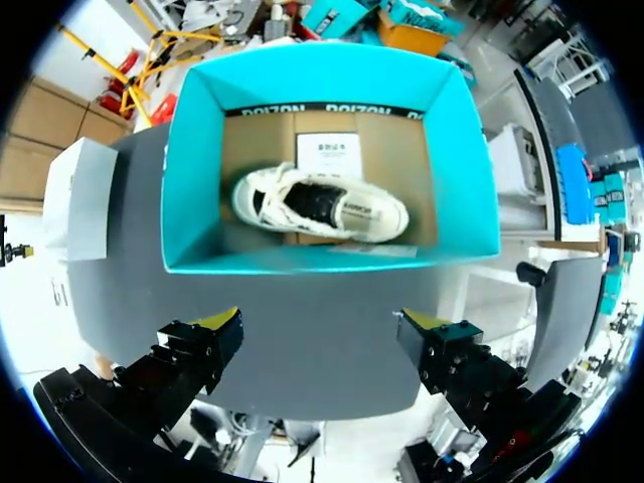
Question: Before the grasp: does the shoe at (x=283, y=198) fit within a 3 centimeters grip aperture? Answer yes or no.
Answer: No

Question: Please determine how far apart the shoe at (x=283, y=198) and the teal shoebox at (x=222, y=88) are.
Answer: 22.2 centimeters

